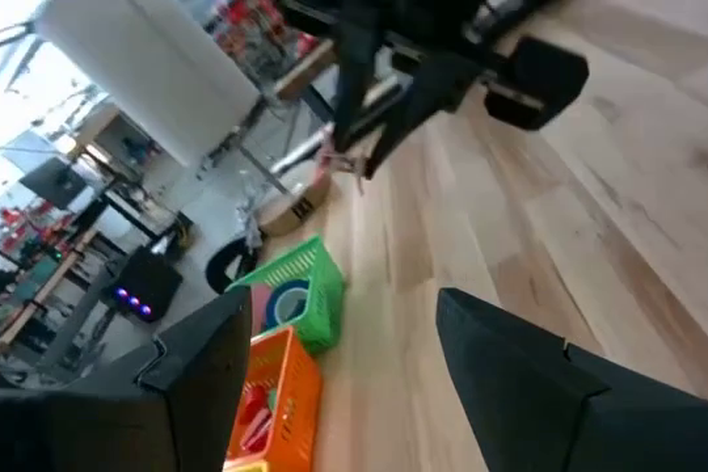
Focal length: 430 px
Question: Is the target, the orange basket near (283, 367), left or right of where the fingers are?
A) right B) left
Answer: B) left

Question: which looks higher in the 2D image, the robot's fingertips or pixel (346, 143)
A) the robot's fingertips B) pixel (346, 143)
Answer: B) pixel (346, 143)

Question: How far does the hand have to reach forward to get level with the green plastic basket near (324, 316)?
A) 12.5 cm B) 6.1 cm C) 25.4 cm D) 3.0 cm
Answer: C) 25.4 cm

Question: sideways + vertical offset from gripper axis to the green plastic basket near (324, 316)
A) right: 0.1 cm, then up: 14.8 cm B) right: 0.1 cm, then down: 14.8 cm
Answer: B) right: 0.1 cm, then down: 14.8 cm

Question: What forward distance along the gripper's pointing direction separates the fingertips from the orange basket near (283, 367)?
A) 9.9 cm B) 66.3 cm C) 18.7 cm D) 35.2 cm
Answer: C) 18.7 cm

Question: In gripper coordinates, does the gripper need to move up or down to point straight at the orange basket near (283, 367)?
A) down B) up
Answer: A) down

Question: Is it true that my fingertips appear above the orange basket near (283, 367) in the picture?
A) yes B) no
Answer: A) yes

